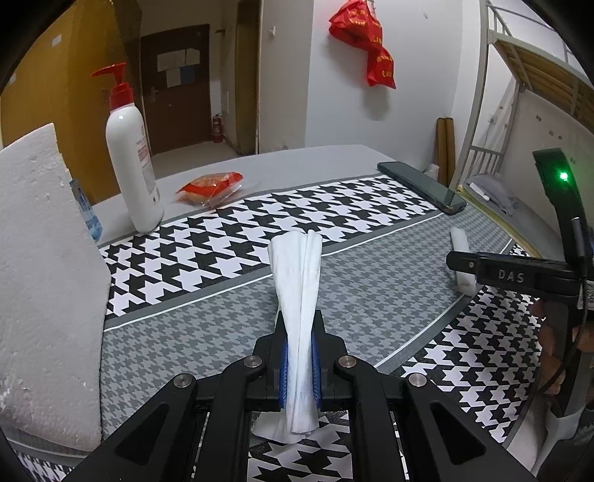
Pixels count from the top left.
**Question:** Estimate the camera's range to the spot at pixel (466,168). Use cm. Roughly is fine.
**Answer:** 109 cm

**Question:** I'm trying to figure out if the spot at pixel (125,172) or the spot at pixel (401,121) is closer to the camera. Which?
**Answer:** the spot at pixel (125,172)

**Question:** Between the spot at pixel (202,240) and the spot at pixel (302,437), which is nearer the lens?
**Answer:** the spot at pixel (302,437)

